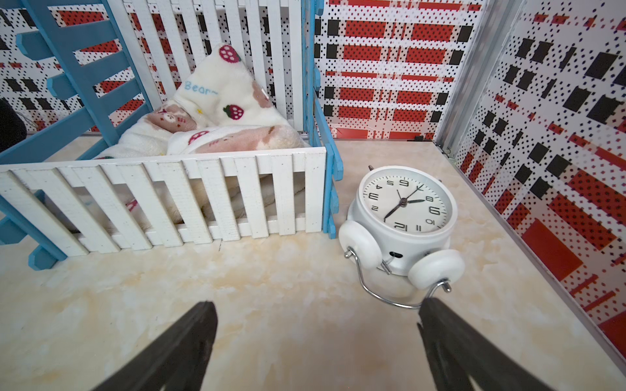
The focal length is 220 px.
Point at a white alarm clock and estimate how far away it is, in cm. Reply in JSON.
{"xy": [396, 230], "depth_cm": 20.3}
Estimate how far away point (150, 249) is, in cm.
24.1
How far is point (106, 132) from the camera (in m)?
0.296
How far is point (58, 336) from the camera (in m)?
0.178
